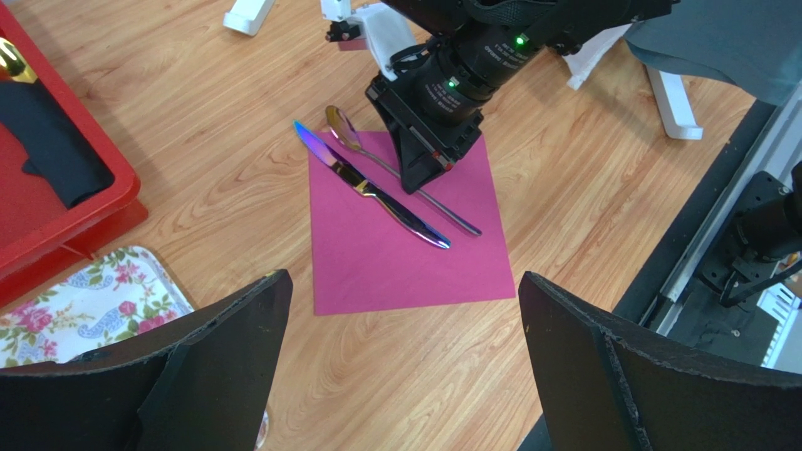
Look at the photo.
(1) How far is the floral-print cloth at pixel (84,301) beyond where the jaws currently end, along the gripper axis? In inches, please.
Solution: Approx. 3.6 inches.
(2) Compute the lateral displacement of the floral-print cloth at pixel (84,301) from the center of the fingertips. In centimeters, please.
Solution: Estimate: 27.9 centimeters left.
